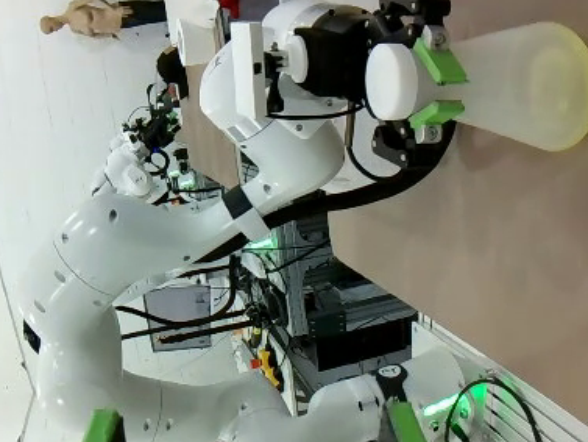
Of the surface at <30, 183> and the surface at <498, 417>, is the latter farther from the camera? (Y/N)
=> N.
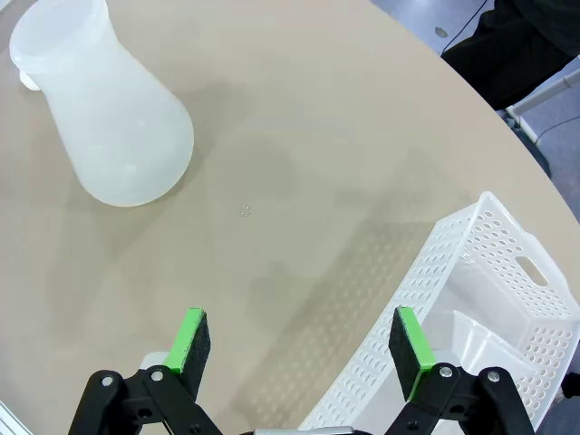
Of the surface at <384, 358> and the surface at <171, 187>, is the latter farther from the camera? (Y/N)
=> Y.
